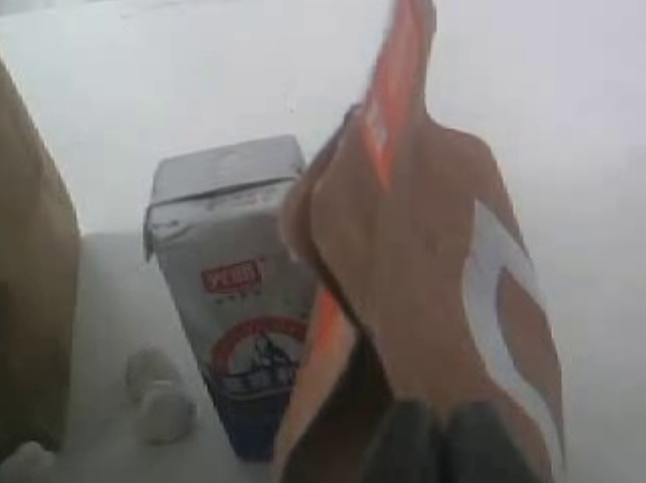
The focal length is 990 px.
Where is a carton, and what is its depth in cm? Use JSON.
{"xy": [240, 292], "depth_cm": 30.4}
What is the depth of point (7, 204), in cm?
37.2
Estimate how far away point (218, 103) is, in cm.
58.5
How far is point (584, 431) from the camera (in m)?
0.336
